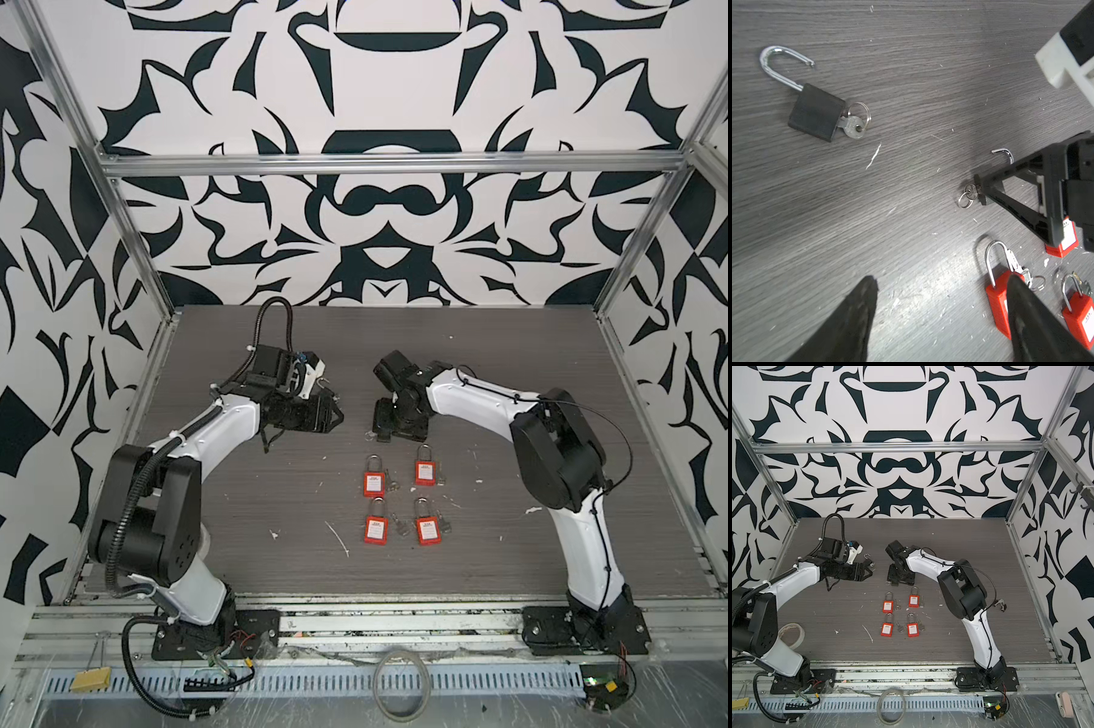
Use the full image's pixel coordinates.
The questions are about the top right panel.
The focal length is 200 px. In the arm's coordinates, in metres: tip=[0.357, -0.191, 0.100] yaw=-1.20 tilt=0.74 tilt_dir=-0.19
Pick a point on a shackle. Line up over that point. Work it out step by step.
Shackle: pixel (780, 62)
Going straight down, the gripper lands at: (891, 250)
Gap right in the picture: about -0.087 m
Gap up in the picture: about 0.132 m
Picture right, in the arm's axes = (cos(yaw), sin(yaw)) = (cos(-1.20), sin(-1.20)) = (0.362, -0.932)
Picture up, in the arm's axes = (-sin(yaw), cos(yaw)) = (0.932, 0.362)
Move = gap right * picture right + gap up * picture up = -0.087 * (0.362, -0.932) + 0.132 * (0.932, 0.362) = (0.092, 0.129) m
Target = tip + move = (0.357, -0.191) + (0.092, 0.129) = (0.449, -0.062) m
Length of the move = sqrt(0.092^2 + 0.129^2) = 0.158 m
Lined up before the move (within 0.02 m)? 0.158 >= 0.02, so no
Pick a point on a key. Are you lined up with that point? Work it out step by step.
Key: pixel (853, 125)
Going straight down, the gripper lands at: (891, 250)
Gap right in the picture: about -0.036 m
Gap up in the picture: about 0.095 m
Picture right, in the arm's axes = (cos(yaw), sin(yaw)) = (cos(-1.20), sin(-1.20)) = (0.362, -0.932)
Picture up, in the arm's axes = (-sin(yaw), cos(yaw)) = (0.932, 0.362)
Move = gap right * picture right + gap up * picture up = -0.036 * (0.362, -0.932) + 0.095 * (0.932, 0.362) = (0.076, 0.068) m
Target = tip + move = (0.357, -0.191) + (0.076, 0.068) = (0.433, -0.123) m
Length of the move = sqrt(0.076^2 + 0.068^2) = 0.102 m
Lined up (within 0.02 m)? 0.102 >= 0.02, so no
